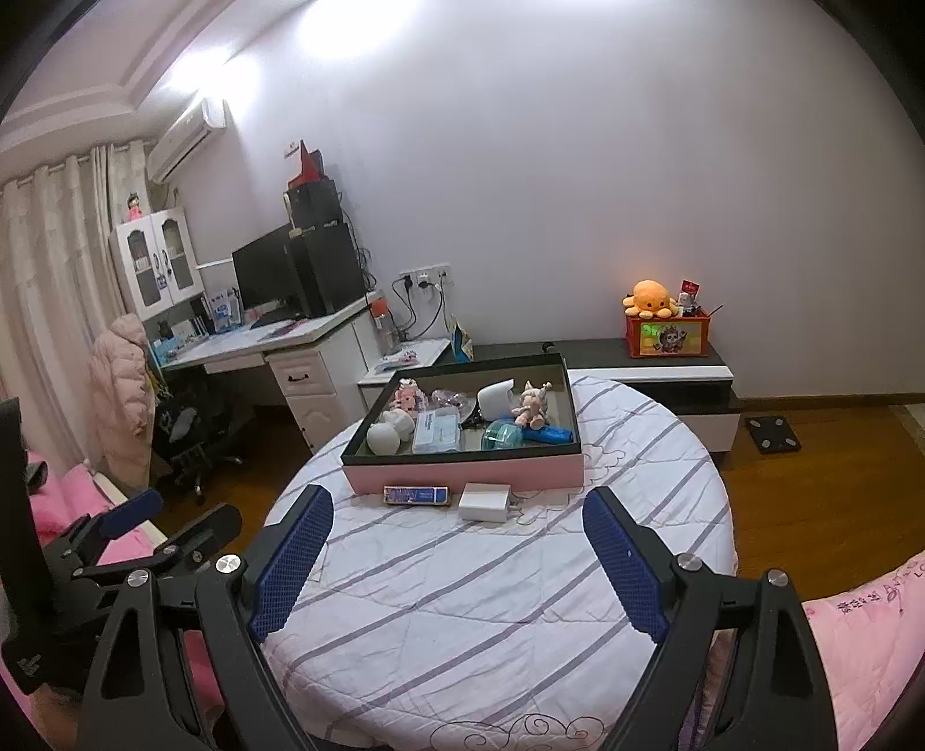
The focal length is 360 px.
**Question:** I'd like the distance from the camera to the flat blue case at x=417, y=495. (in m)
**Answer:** Roughly 0.392 metres

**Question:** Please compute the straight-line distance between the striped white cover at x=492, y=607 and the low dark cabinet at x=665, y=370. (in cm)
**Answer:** Roughly 112.8 centimetres

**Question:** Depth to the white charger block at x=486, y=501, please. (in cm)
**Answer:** Roughly 35.5 centimetres

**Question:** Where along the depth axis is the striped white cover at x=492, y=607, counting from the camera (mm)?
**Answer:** Roughly 263 millimetres

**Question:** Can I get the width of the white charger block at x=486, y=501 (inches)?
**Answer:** Roughly 2.1 inches

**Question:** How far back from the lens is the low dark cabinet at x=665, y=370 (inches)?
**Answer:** Roughly 43.2 inches

